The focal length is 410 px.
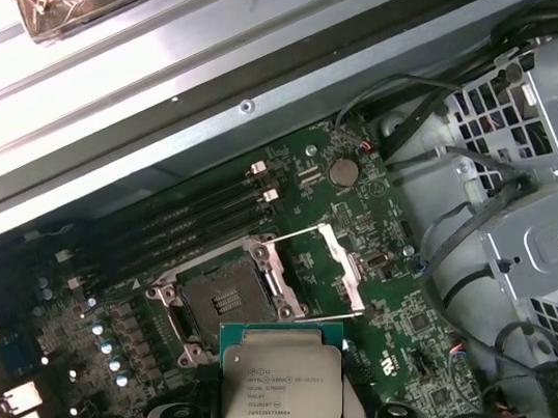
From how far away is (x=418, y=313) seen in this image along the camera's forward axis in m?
0.304

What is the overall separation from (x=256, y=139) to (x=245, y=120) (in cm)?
11.8

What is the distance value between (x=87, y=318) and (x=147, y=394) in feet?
0.235

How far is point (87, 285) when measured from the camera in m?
0.284

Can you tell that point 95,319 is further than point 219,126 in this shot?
Yes

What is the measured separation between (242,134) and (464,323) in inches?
8.89

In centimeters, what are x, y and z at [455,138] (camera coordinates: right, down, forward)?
(13.4, -5.3, 31.8)

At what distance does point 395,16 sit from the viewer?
5.89 inches

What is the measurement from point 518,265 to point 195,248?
20.1 centimetres

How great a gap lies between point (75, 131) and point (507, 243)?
305 mm

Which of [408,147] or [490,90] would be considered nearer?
[490,90]

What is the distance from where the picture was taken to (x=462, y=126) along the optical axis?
12.01 inches

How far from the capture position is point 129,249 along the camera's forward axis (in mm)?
292

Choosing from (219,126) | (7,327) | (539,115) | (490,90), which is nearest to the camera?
(219,126)

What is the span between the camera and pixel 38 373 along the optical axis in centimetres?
27.2

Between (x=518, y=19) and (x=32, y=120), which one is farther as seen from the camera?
(x=32, y=120)

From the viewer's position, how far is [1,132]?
1.007 feet

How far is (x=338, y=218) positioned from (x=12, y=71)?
274 millimetres

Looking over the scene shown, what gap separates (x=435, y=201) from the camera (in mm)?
319

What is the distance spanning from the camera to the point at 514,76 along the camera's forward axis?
233 mm

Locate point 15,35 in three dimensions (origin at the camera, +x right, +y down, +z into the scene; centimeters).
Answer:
(-20.5, -13.5, 31.0)

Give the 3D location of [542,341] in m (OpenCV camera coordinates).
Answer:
(0.203, 0.102, 0.319)

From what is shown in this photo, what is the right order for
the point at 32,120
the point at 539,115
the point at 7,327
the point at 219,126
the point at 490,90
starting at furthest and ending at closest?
the point at 32,120 → the point at 7,327 → the point at 490,90 → the point at 539,115 → the point at 219,126
